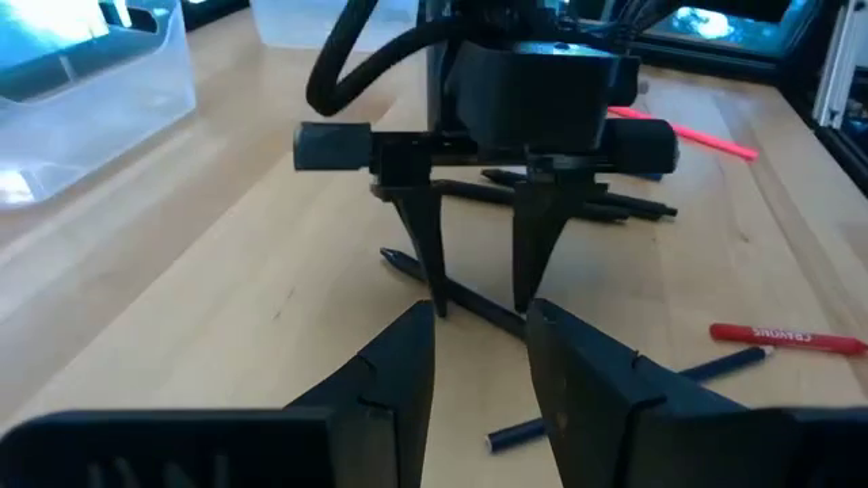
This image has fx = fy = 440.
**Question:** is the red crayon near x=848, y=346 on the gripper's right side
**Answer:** yes

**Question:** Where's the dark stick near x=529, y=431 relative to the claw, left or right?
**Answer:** right

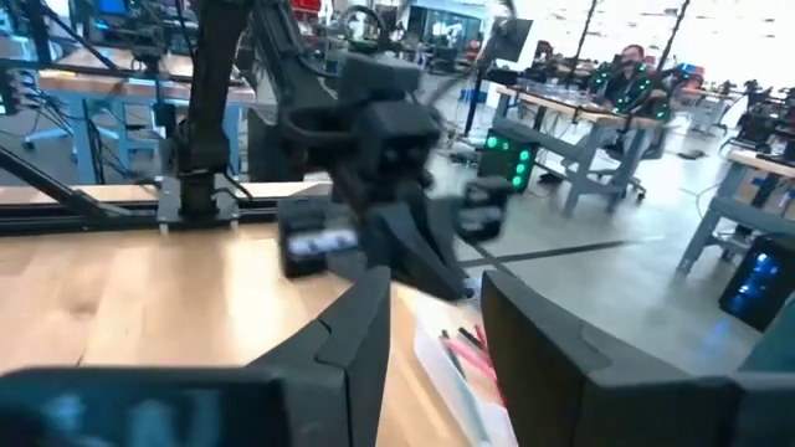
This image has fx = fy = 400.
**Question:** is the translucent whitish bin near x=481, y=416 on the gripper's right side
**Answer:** yes

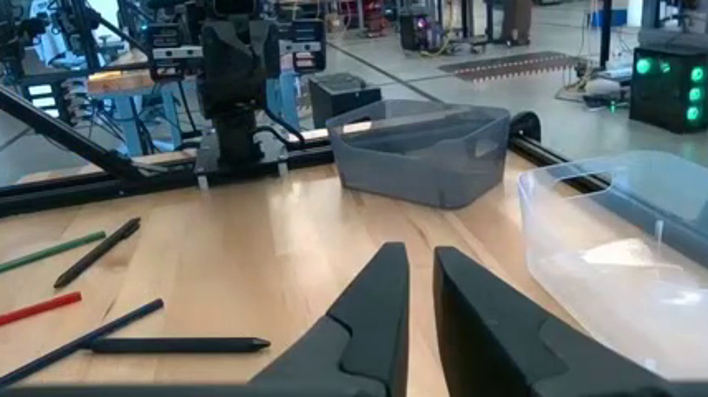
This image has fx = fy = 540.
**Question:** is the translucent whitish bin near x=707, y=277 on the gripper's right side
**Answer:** yes

